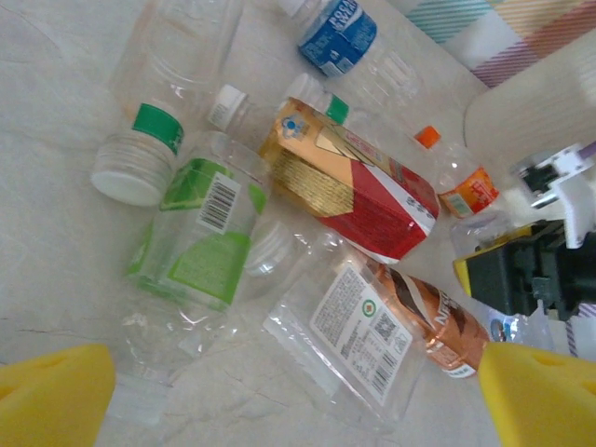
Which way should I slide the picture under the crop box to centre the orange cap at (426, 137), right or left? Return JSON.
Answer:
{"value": "left"}
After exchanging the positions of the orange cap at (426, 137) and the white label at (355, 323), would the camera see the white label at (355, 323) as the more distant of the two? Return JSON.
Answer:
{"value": "yes"}
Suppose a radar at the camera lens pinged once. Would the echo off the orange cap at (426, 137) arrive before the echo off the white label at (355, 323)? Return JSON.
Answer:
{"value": "no"}
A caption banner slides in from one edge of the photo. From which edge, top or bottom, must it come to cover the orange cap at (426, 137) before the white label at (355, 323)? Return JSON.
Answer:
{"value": "top"}
